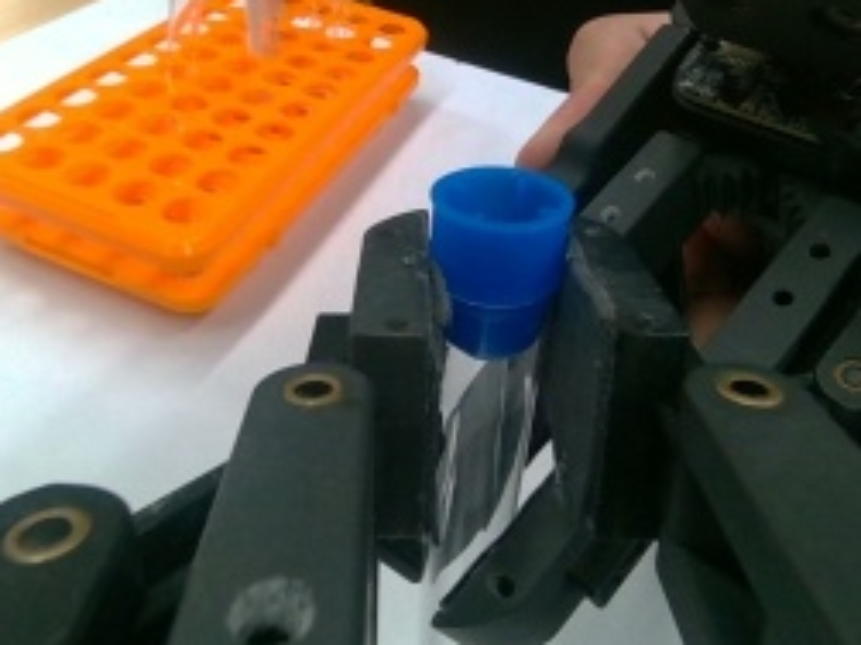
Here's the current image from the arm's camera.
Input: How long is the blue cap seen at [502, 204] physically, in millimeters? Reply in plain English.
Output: The longest visible dimension of the blue cap seen at [502, 204] is 25 mm.
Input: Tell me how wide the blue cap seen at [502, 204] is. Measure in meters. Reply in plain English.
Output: The blue cap seen at [502, 204] is approximately 0.016 m in width.
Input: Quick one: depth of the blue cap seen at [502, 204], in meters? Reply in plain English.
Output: Relative to the camera, the blue cap seen at [502, 204] sits at a depth of 0.099 m.
